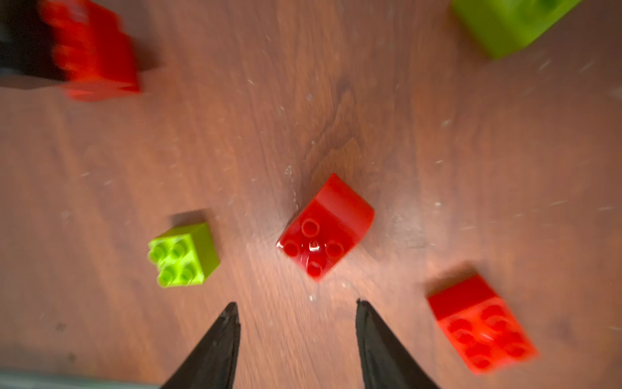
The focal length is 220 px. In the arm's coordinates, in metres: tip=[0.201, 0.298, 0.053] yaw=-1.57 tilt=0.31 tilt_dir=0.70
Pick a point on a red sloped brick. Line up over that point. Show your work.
Red sloped brick: pixel (325, 229)
Where the gripper would land: (310, 281)
Error right in the picture ≈ 0.007 m
Error up in the picture ≈ 0.027 m
Picture right, in the arm's axes = (cos(yaw), sin(yaw)) = (cos(-1.57), sin(-1.57)) = (0.001, -1.000)
Picture up, in the arm's axes = (-sin(yaw), cos(yaw)) = (1.000, 0.001)
Move = error right × picture right + error up × picture up = 0.007 × (0.001, -1.000) + 0.027 × (1.000, 0.001) = (0.027, -0.007) m
New position = tip + move = (0.201, 0.298) + (0.027, -0.007) = (0.228, 0.291) m
Distance to move = √(0.027² + (-0.007)²) = 0.028 m
Lined up to begin with (within 0.02 m)? 0.028 ≥ 0.02, so no
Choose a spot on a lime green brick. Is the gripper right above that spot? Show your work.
Lime green brick: pixel (183, 253)
Where the gripper would land: (310, 281)
Error right in the picture ≈ -0.081 m
Error up in the picture ≈ 0.003 m
Picture right, in the arm's axes = (cos(yaw), sin(yaw)) = (cos(-1.57), sin(-1.57)) = (0.001, -1.000)
Picture up, in the arm's axes = (-sin(yaw), cos(yaw)) = (1.000, 0.001)
Move = error right × picture right + error up × picture up = -0.081 × (0.001, -1.000) + 0.003 × (1.000, 0.001) = (0.003, 0.081) m
New position = tip + move = (0.201, 0.298) + (0.003, 0.081) = (0.204, 0.379) m
Distance to move = √(0.003² + 0.081²) = 0.081 m
Lined up (within 0.02 m)? 0.081 ≥ 0.02, so no
